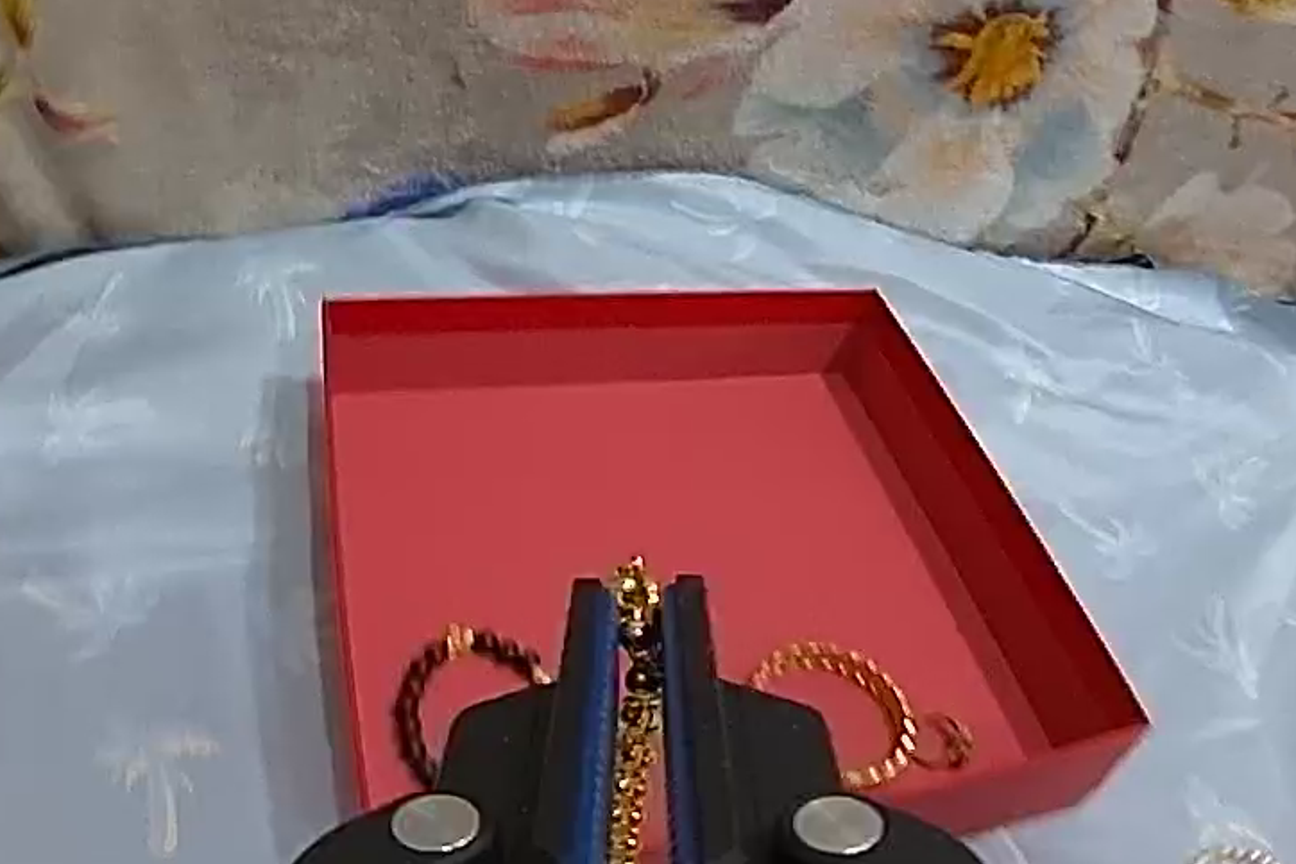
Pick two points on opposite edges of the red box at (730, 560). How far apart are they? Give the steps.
True span: about 26.0 cm
Opposite edges: (333, 560), (1051, 560)
Apparent span = 1051 - 333 = 718 px
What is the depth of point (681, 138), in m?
0.546
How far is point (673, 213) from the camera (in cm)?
54.9
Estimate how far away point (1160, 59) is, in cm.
53.5
